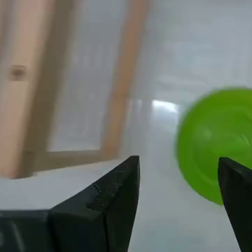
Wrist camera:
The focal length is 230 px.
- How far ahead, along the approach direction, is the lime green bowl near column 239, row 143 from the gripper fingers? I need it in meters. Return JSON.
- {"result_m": 0.141}
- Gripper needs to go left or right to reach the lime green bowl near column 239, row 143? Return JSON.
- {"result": "right"}
